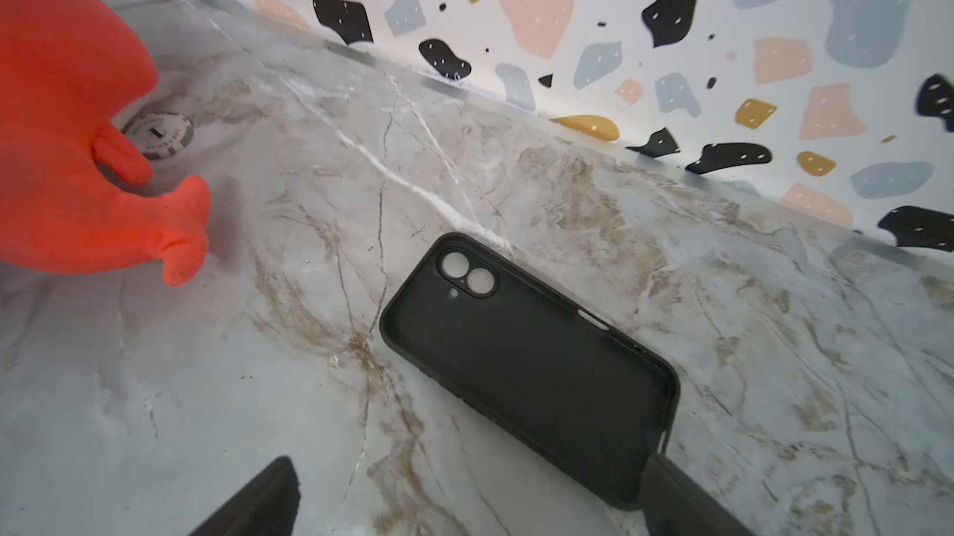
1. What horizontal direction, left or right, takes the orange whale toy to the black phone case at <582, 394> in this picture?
Right
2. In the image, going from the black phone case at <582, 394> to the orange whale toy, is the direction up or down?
Up
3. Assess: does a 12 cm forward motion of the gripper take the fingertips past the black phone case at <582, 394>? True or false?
True
